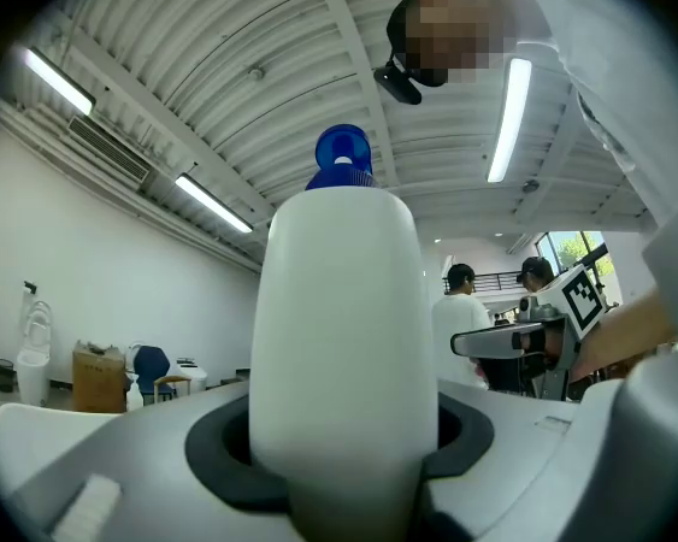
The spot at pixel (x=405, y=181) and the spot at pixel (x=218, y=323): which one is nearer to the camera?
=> the spot at pixel (x=405, y=181)
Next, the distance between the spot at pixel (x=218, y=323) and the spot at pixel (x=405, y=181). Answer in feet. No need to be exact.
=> 13 feet
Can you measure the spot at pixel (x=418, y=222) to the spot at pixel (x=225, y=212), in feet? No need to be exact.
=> 9 feet
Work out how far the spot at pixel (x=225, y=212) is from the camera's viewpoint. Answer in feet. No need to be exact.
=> 7 feet
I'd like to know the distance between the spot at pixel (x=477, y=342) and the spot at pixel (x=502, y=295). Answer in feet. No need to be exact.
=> 27 feet
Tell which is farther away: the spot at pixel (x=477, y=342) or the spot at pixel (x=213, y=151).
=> the spot at pixel (x=213, y=151)
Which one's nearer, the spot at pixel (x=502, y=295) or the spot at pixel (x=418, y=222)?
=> the spot at pixel (x=418, y=222)
